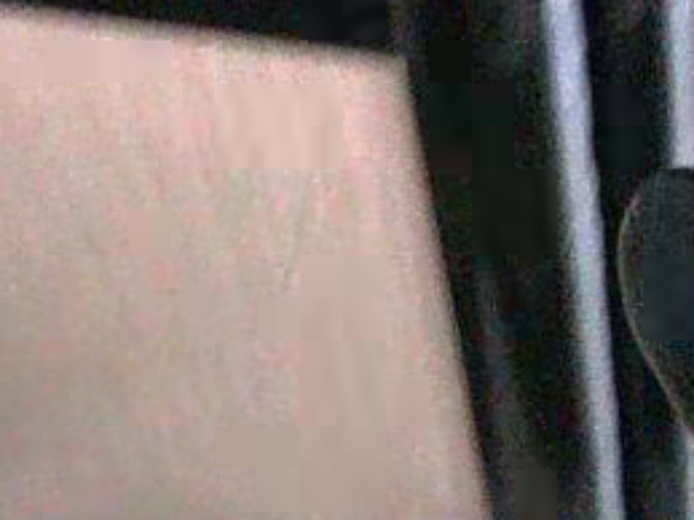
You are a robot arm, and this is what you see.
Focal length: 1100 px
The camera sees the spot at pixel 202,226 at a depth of 37.2 cm.
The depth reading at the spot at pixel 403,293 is 33.0 cm.
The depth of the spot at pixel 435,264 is 30.6 cm.
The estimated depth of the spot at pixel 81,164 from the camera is 39.1 cm.
